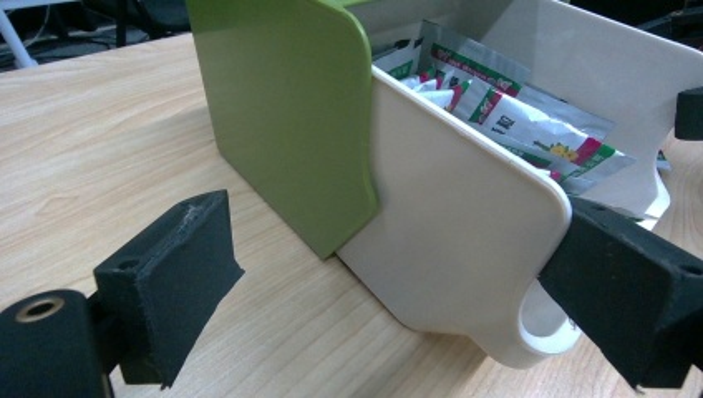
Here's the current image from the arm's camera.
- If you stretched a string from the spot at pixel (x=289, y=83) straight to the spot at pixel (x=120, y=171), how long would it be? Give it in inches. Answer in a sentence.
- The distance separating the spot at pixel (x=289, y=83) and the spot at pixel (x=120, y=171) is roughly 6.2 in.
- Not the pixel distance, the real one: how far is the silver sachets located at (x=531, y=116) from the white box located at (x=448, y=231)? Give it in inches. Answer in a sentence.
- Measured in 3D, the distance from the silver sachets located at (x=531, y=116) to the white box located at (x=448, y=231) is 3.4 in.
- the silver sachets located at (x=531, y=116) further than 8.5 in from cam
Answer yes or no.
- No
- For the log: distance between the spot at pixel (x=53, y=37) and the spot at pixel (x=40, y=325)? Give it in inches. Answer in a sentence.
- Measured point to point, the spot at pixel (x=53, y=37) and the spot at pixel (x=40, y=325) are 83.1 in apart.
- Distance of the white box located at (x=448, y=231) from the lens? Give it in inches. Answer in a sentence.
- The white box located at (x=448, y=231) lies at roughly 3.8 in from the camera.
